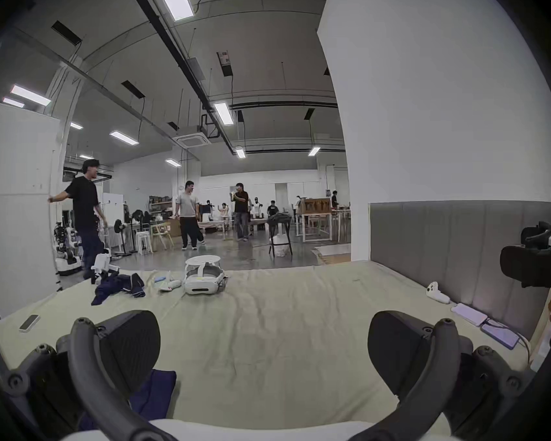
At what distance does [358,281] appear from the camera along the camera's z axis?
0.801 m

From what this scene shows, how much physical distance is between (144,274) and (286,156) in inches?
292.46

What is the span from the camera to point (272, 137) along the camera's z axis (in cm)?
798.0

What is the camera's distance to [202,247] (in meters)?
4.516

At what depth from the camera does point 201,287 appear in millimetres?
727

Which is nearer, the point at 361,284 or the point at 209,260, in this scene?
the point at 361,284

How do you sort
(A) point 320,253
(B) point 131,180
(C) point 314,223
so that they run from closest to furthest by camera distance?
1. (A) point 320,253
2. (C) point 314,223
3. (B) point 131,180

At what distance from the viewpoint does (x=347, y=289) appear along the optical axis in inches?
28.95

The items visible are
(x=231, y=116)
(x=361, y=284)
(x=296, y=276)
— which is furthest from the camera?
(x=231, y=116)

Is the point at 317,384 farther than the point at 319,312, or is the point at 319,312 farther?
the point at 319,312

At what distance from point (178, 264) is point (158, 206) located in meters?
5.397

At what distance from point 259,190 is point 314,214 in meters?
3.406

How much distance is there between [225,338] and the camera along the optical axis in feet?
1.467

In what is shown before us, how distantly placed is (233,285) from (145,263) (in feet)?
10.204

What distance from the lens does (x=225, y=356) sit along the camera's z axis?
0.369 meters

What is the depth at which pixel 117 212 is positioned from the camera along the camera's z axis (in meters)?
4.024

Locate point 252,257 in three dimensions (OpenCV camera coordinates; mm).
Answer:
(-416, 678, 3330)

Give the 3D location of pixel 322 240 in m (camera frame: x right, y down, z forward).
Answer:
(1.165, 0.483, 4.484)

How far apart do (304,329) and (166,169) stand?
28.748 ft

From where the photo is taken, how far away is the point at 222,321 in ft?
1.749

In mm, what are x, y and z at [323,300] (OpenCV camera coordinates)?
(191, 310, 659)

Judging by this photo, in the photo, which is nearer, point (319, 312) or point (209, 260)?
point (319, 312)

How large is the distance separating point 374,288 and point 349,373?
0.497 m
